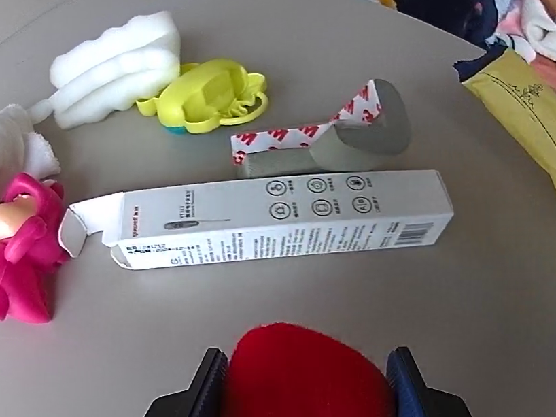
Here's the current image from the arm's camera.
If someone who confuses left with right were asked to point at the object on the right here, which would they point at, the pink doll or the red heart-shaped plush?
(A) the red heart-shaped plush
(B) the pink doll
-> (B) the pink doll
If a portrait-mode effect kept the foreground crisp and blurred the background, which of the red heart-shaped plush or the yellow toy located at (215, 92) would end up blurrier?
(A) the red heart-shaped plush
(B) the yellow toy
-> (B) the yellow toy
The pink doll would fall on which page of a book spread, right or left, if the image is printed mirrored?
(A) left
(B) right
-> (B) right
To move the red heart-shaped plush onto the spot of the yellow toy by the shortest path, which way does it go in the image, left or right?
(A) right
(B) left
-> (B) left
